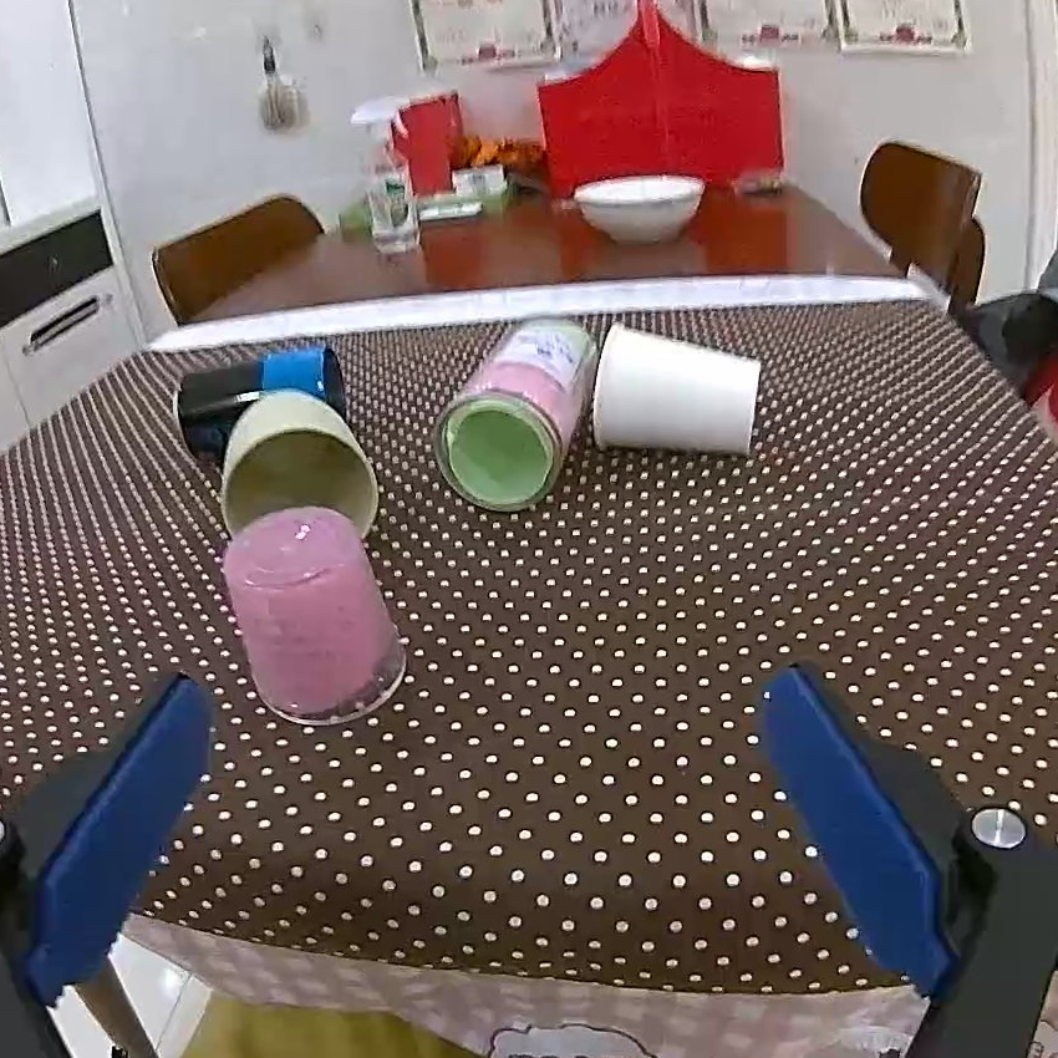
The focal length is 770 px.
Question: After releasing the green lid, which way in the camera image should the wrist move to get to the beige cup at 299,457, left or right?
Answer: left

Question: Would it be wrong to deny that the green lid is to the left of the beige cup at 299,457, from the camera's perspective?
Answer: no

